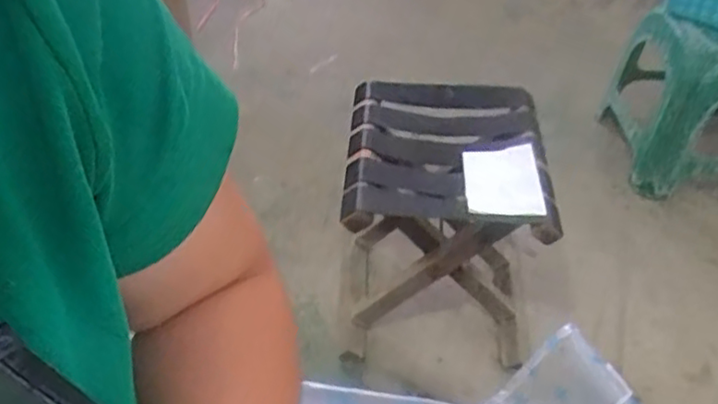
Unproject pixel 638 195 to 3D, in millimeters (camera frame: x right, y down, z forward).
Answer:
(519, -13, 1253)

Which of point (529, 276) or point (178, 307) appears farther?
point (529, 276)

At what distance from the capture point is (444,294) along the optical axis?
1058 millimetres

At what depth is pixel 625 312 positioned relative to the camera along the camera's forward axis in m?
1.062

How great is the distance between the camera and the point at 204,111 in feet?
0.960

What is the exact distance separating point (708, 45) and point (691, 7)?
0.337 feet

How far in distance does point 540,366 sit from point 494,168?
1.439 ft

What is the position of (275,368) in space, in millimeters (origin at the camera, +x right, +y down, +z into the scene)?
(-42, 83, 336)

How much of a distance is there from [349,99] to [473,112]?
726 millimetres

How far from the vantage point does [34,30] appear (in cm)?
18.2

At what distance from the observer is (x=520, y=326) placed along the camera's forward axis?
1.027m

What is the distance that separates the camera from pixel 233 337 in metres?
0.344

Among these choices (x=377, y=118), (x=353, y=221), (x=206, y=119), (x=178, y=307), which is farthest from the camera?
(x=377, y=118)

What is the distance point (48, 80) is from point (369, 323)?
86.3cm

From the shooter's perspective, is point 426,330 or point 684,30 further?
point 684,30

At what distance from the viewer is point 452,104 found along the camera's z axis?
3.241ft

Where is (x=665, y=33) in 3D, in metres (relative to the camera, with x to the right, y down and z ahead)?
(0.565, -0.310, 1.240)

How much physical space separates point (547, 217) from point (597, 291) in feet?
1.214

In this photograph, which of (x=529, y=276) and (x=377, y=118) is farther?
(x=529, y=276)

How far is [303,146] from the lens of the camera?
168.8 cm

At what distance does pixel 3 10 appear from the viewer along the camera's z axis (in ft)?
0.581

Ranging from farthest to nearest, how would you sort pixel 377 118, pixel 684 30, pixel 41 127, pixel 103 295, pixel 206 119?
pixel 684 30 > pixel 377 118 > pixel 206 119 > pixel 103 295 > pixel 41 127

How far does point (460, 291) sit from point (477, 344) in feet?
0.277
